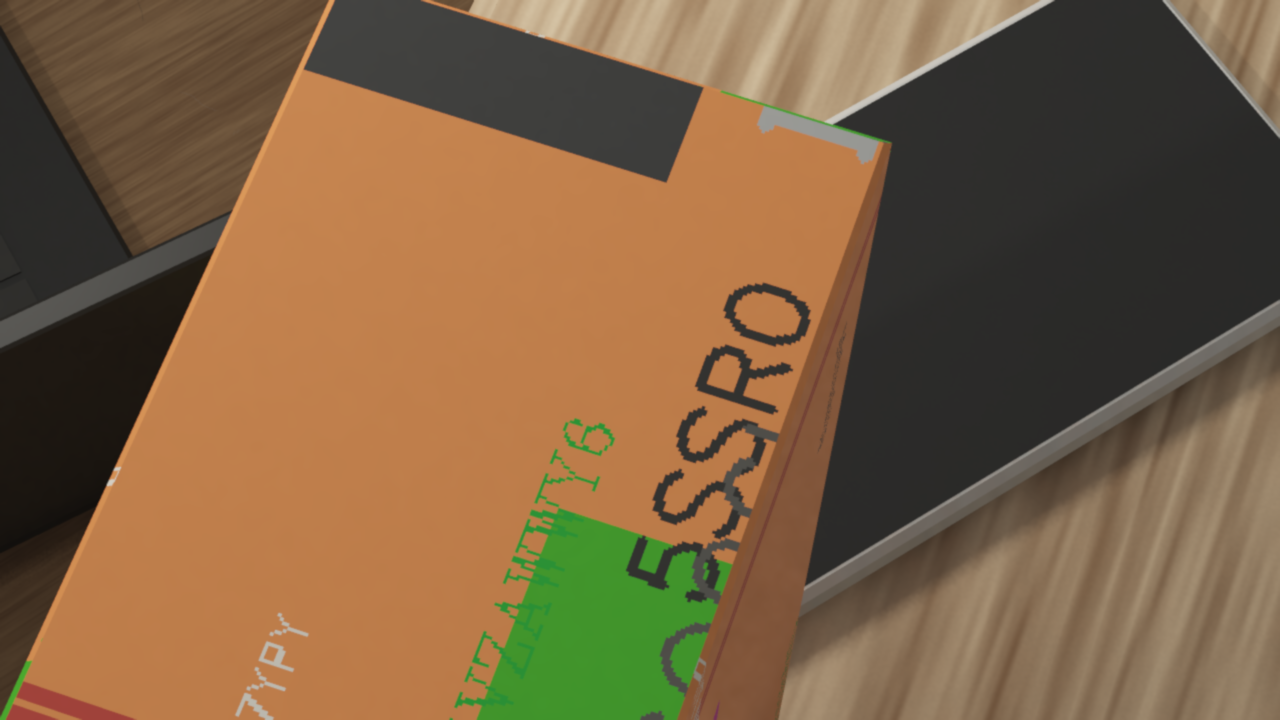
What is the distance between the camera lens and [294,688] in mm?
346

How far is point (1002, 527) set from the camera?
1.855 feet

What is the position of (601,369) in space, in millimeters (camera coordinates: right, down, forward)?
(-4, 1, 364)

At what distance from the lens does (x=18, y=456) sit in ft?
3.021

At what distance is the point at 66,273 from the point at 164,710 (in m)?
0.718

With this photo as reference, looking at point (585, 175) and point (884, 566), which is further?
point (884, 566)

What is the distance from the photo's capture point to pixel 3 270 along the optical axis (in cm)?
104.7

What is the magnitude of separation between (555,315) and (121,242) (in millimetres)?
705

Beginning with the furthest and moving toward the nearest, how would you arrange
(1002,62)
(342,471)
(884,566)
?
(1002,62)
(884,566)
(342,471)

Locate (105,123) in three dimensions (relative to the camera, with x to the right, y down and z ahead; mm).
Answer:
(-172, -76, 1087)

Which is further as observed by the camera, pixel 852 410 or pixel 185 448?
pixel 852 410

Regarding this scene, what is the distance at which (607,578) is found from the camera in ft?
1.158

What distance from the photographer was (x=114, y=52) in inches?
43.27

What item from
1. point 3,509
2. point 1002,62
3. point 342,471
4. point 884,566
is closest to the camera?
point 342,471

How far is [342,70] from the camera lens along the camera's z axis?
38.0 centimetres

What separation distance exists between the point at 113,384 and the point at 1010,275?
0.383m

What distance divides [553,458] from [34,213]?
0.723 metres

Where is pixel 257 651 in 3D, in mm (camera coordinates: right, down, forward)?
(-39, 30, 348)

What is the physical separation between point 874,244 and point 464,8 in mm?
549

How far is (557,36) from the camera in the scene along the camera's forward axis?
607mm

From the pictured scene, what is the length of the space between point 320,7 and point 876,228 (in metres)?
0.556

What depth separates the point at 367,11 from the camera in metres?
0.384
